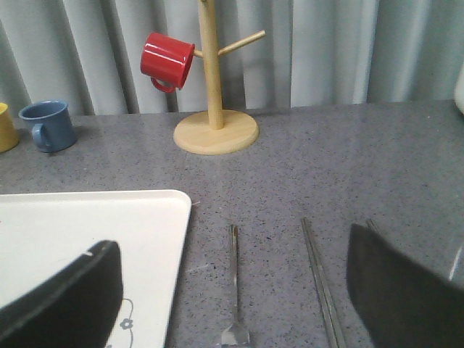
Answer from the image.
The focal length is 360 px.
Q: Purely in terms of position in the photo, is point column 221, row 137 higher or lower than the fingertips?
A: higher
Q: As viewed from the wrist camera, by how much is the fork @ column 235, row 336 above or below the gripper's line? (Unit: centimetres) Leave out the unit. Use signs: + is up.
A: -17.9
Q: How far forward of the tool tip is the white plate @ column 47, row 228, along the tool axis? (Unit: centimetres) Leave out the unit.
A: 28.5
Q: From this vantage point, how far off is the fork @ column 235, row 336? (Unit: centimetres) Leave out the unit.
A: 31.4
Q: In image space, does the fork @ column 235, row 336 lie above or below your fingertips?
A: below
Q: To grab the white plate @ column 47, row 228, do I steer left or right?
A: left
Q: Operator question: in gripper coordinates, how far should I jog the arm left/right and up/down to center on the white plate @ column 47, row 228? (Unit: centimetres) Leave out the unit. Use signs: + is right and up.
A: (-22.8, -15.5)
